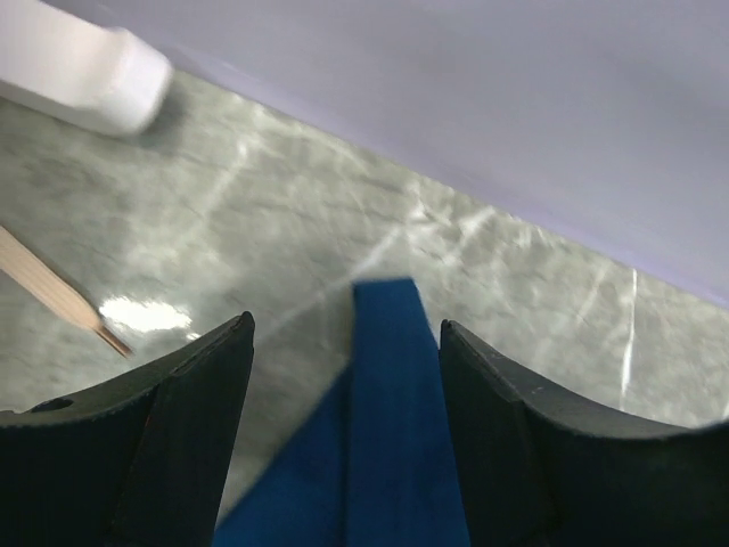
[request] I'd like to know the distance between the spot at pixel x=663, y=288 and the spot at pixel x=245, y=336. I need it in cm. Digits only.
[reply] 20.7
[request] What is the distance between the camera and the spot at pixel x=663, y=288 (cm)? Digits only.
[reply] 22.4
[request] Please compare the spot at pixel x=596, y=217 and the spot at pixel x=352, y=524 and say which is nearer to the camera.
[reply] spot at pixel x=352, y=524
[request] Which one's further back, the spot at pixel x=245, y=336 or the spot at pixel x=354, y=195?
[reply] spot at pixel x=354, y=195
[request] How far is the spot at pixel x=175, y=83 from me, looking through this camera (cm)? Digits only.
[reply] 16.7
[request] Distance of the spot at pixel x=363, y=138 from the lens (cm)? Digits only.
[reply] 18.5
